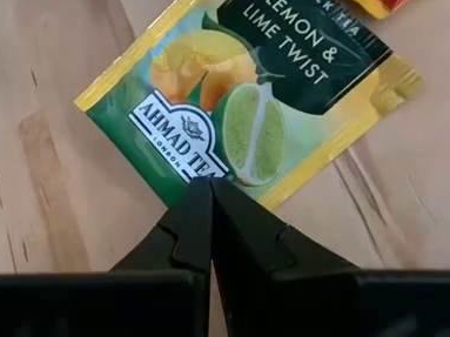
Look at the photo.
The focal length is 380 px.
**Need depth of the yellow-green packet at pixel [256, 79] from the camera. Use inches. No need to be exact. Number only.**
4

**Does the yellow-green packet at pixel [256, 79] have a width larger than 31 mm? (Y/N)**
Y

